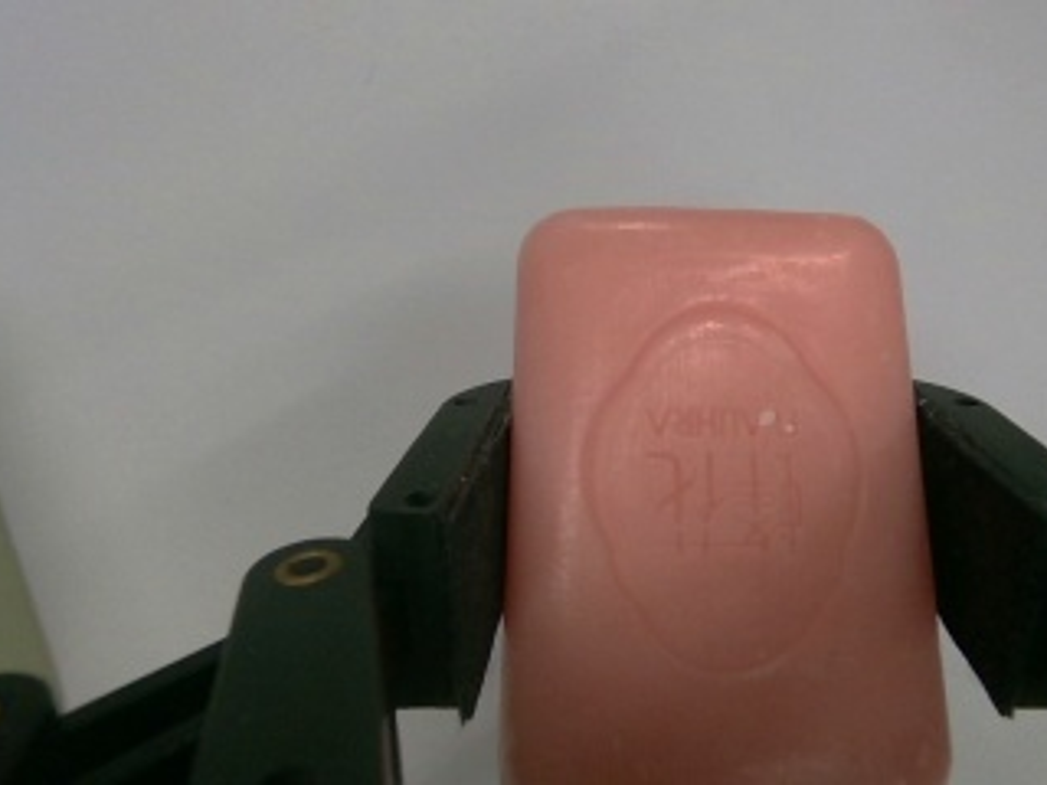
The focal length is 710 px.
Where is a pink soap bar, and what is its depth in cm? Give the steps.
Position in the image: (724, 652)
Opposite edges: (512, 497), (921, 497)
Size in the image = 921 - 512 = 409 px
True size ~ 4.8 cm
Depth = focal length * true size / size in the image = 710 * 4.8 / 409 = 8.3 cm
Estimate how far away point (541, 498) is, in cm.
8.1
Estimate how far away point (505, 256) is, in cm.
17.4
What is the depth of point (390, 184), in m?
0.179
